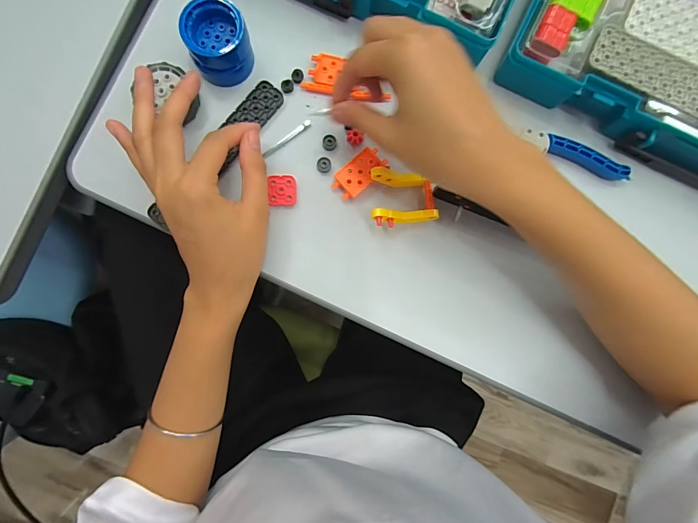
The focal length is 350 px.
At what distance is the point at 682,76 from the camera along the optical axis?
0.898ft

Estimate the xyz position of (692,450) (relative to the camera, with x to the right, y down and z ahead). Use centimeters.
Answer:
(21.5, 11.9, 21.8)

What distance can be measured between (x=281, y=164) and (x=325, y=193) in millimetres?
45

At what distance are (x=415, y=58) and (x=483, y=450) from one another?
1013 millimetres

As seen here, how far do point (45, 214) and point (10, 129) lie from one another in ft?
0.781

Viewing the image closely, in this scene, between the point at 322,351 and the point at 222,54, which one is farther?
the point at 322,351

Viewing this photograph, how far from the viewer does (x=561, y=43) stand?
0.902 feet

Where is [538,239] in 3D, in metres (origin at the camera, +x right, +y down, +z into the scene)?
(0.122, -0.014, 0.224)

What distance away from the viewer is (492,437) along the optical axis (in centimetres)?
92.6

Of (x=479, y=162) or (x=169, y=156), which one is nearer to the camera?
(x=479, y=162)

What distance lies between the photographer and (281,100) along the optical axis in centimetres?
30.2

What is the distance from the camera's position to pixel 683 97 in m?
0.273

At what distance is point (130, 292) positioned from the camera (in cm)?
35.7

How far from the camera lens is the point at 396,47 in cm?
19.4

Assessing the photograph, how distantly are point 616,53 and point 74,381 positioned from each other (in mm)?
737

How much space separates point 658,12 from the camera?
0.276m

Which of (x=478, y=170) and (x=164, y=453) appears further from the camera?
(x=164, y=453)

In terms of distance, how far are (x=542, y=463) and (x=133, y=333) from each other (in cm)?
104.9

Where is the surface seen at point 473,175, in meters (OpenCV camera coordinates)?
(0.075, -0.052, 0.208)

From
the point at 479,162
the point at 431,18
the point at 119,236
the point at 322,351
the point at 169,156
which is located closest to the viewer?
the point at 479,162

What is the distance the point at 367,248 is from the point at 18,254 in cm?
29.6

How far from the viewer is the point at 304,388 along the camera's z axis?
1.513 ft

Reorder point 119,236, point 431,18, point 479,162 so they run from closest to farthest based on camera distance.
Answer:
1. point 479,162
2. point 431,18
3. point 119,236
